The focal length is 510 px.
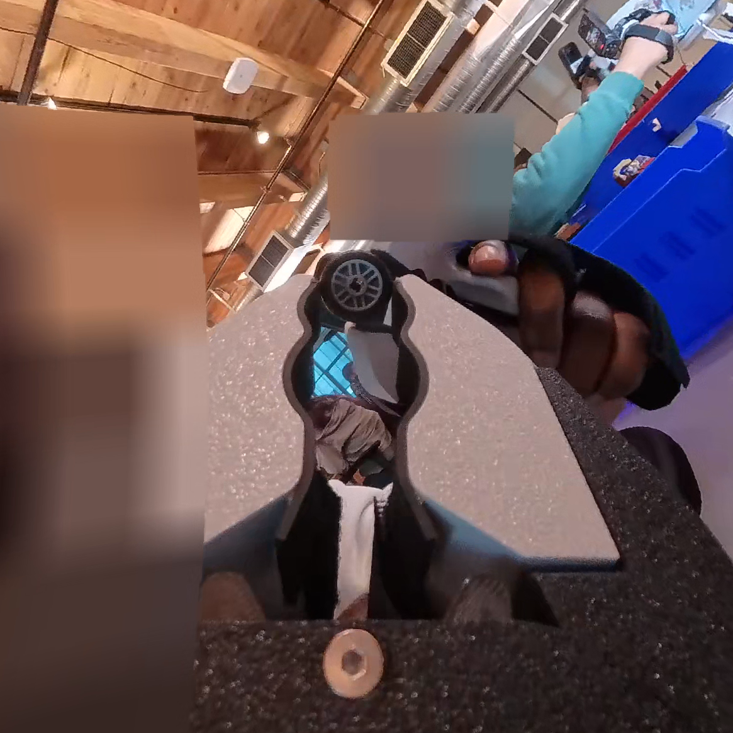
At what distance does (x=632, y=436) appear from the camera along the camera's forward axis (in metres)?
0.32

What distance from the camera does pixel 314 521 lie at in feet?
0.78

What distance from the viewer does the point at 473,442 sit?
82 mm

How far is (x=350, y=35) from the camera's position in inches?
179.45

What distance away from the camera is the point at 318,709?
5.1cm

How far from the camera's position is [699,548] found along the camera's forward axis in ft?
0.23

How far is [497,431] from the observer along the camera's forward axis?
0.08m

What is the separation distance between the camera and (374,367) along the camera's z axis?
162mm

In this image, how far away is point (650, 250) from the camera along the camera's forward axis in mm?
369

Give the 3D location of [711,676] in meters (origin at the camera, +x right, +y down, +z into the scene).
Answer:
(0.036, 0.032, 0.057)
